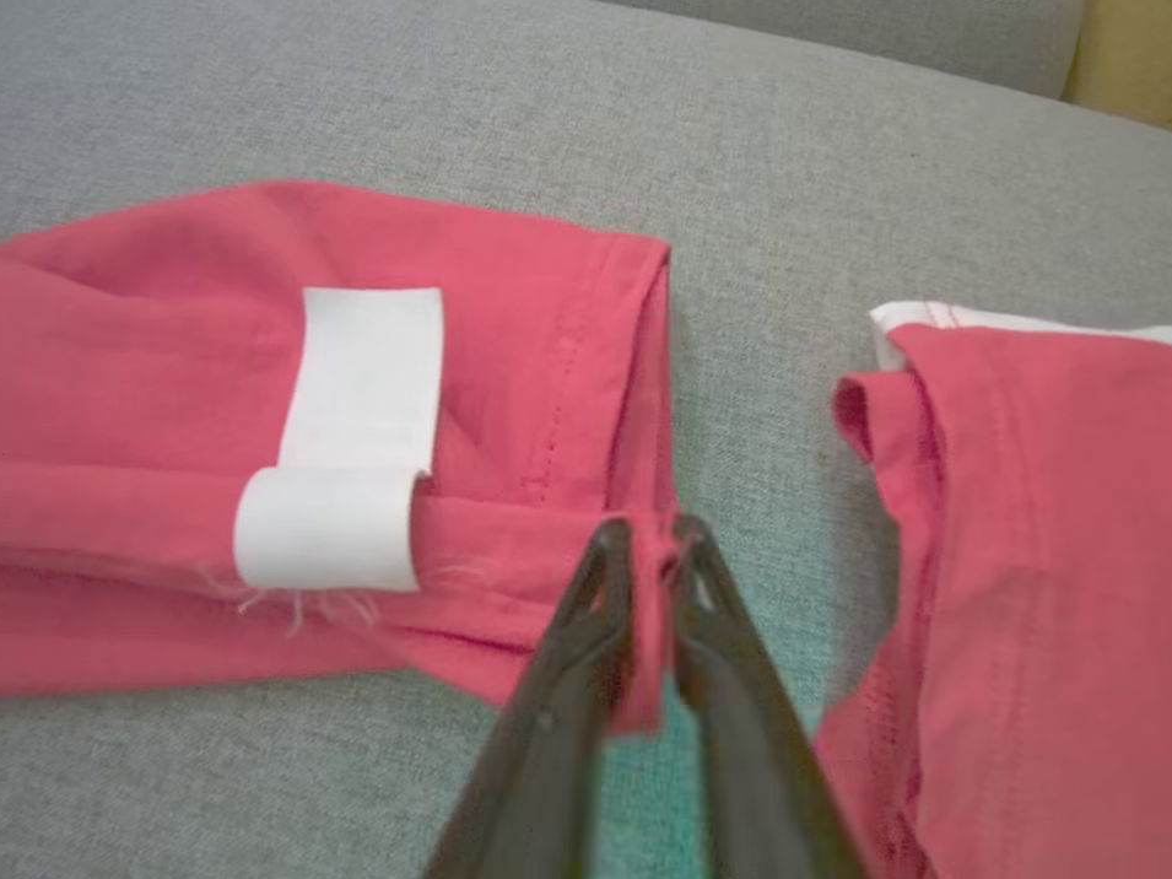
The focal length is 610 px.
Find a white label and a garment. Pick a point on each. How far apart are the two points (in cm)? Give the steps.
White label: at (358, 440), depth ~ 10.8 cm
Garment: at (101, 366), depth ~ 11.5 cm
Offset across the image ~ 5.7 cm
Depth offset = 11.5 - 10.8 = 0.7 cm
Total distance = sqrt(offset across the image**2 + depth offset**2) = sqrt(5.7**2 + 0.7**2) = 5.7 cm
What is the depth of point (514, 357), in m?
0.120
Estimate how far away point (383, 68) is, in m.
0.186
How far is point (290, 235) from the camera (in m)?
0.125
